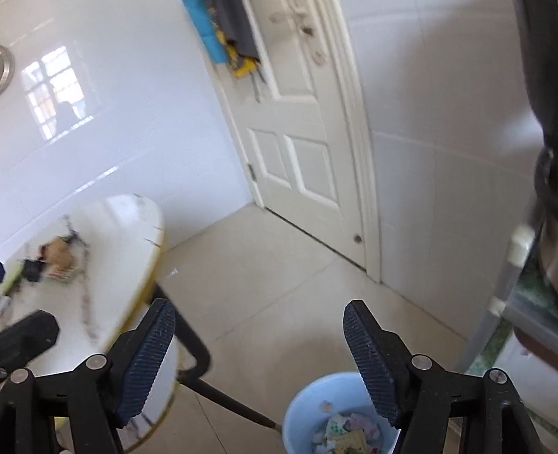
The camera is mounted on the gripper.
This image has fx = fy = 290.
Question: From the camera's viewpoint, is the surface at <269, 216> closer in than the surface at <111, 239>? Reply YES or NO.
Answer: NO.

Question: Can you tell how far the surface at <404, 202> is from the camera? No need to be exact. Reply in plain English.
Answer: Roughly 77 cm.

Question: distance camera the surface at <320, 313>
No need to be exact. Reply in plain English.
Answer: 106 cm from the camera.

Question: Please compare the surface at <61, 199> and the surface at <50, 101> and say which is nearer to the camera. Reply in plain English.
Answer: The surface at <50, 101> is closest.

